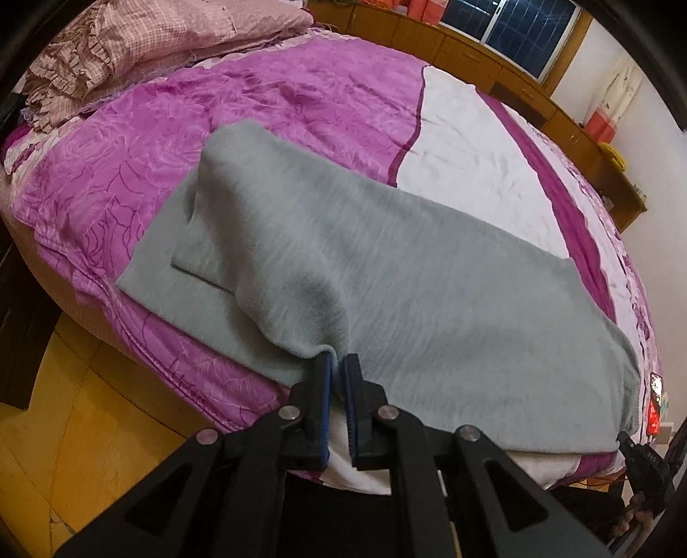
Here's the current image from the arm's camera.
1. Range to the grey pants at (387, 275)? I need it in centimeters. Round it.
15 centimeters.
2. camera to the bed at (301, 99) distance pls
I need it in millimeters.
258 millimeters.
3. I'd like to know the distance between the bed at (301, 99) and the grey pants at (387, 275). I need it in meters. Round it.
0.26 meters.
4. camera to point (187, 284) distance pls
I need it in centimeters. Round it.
12 centimeters.
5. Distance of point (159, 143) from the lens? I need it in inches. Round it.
7 inches.
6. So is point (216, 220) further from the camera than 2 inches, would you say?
Yep.
